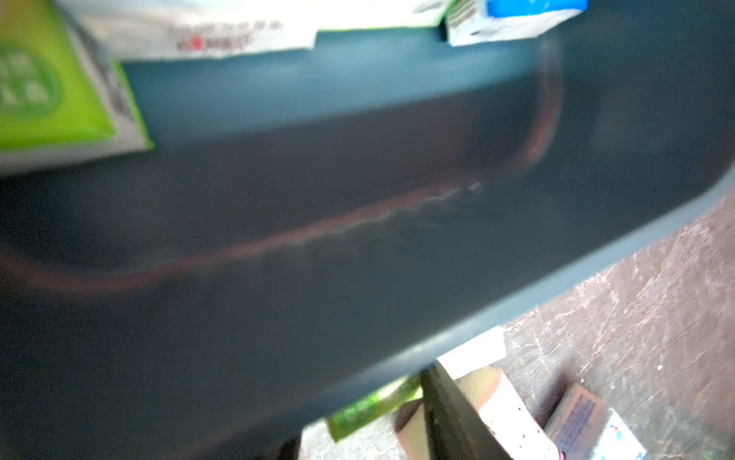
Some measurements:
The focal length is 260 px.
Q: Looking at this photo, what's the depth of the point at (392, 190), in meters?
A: 0.106 m
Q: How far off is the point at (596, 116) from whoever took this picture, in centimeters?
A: 11.0 cm
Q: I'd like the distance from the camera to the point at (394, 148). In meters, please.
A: 0.104 m
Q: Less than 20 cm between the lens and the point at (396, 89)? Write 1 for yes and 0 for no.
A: 1
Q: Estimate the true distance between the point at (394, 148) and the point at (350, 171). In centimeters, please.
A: 2.1 cm
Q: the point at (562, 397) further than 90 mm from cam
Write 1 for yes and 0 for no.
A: 1
